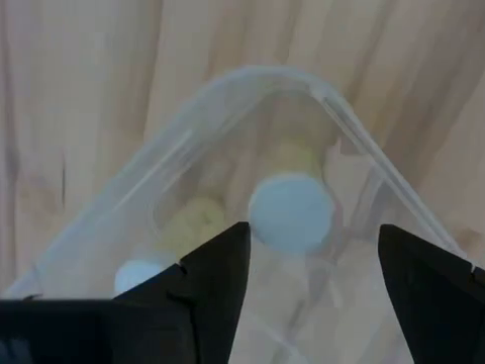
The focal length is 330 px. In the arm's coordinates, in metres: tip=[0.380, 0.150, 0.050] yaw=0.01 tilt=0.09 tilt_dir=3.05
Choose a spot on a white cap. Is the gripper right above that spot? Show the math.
White cap: pixel (290, 213)
Going straight down, the gripper lands at: (321, 242)
Gap right in the image ≈ -0.010 m
Gap up in the image ≈ 0.013 m
Image right, in the arm's axes = (cos(yaw), sin(yaw)) = (cos(0.01), sin(0.01)) = (1.000, 0.010)
Image up, in the arm's axes = (-sin(yaw), cos(yaw)) = (-0.010, 1.000)
Move = gap right × image right + gap up × image up = -0.010 × (1.000, 0.010) + 0.013 × (-0.010, 1.000) = (-0.010, 0.013) m
Target = tip + move = (0.380, 0.150) + (-0.010, 0.013) = (0.370, 0.163) m
Distance to move = √((-0.010)² + 0.013²) = 0.016 m
Lined up (within 0.02 m)? 0.016 < 0.02, so yes
